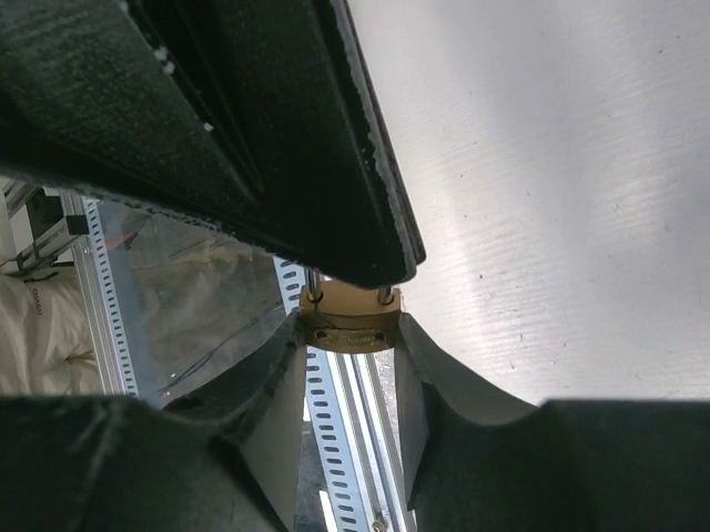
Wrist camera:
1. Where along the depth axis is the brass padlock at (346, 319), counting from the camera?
12.6 cm.
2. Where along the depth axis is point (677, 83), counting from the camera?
21.2 cm.
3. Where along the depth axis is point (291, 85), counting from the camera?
6.7 cm.
